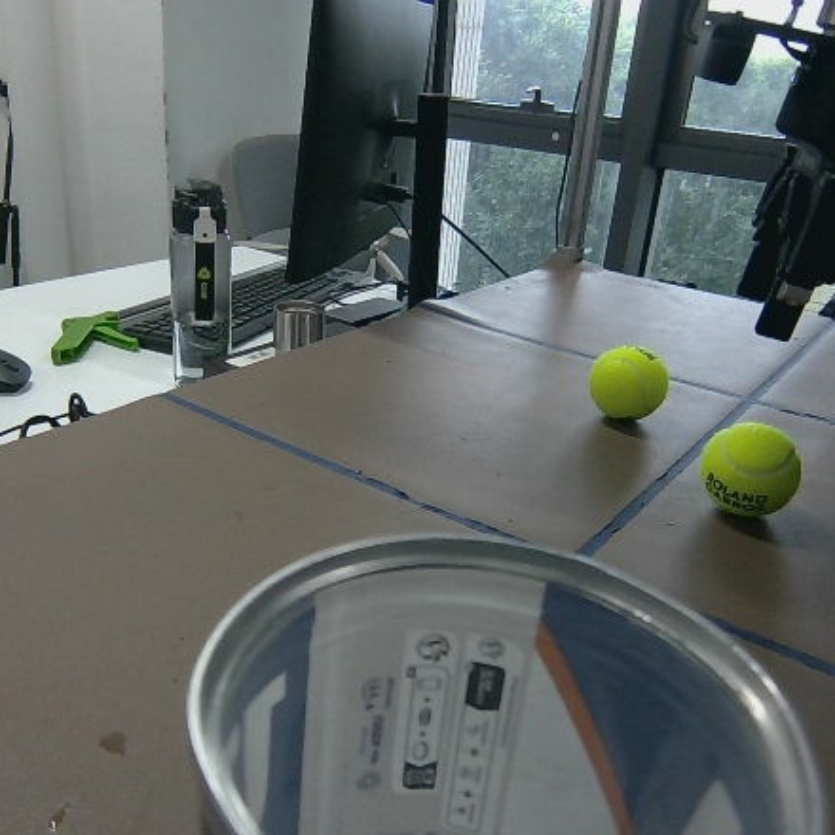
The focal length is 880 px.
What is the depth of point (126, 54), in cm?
219.9
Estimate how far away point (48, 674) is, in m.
0.437
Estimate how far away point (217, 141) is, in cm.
233.5
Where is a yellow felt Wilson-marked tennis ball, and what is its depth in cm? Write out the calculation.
Position in the image: (750, 460)
Opposite edges: (750, 422), (750, 515)
Size in the image = 515 - 422 = 93 px
Real size ≈ 6.6 cm
Depth = focal length · real size / size in the image = 880 · 6.6 / 93 = 62.5 cm
